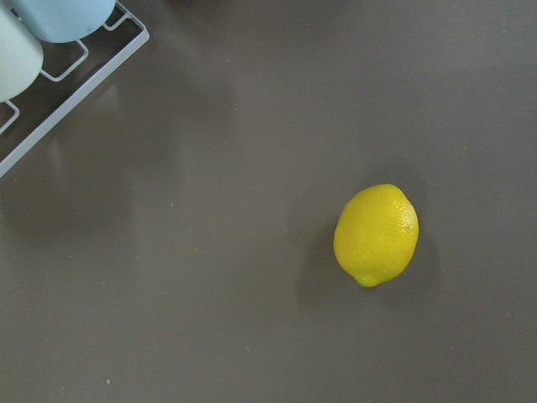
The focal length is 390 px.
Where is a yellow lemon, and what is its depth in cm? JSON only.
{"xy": [377, 230], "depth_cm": 31.7}
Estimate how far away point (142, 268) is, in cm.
36.8
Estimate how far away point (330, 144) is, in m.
0.389
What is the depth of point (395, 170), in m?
0.386
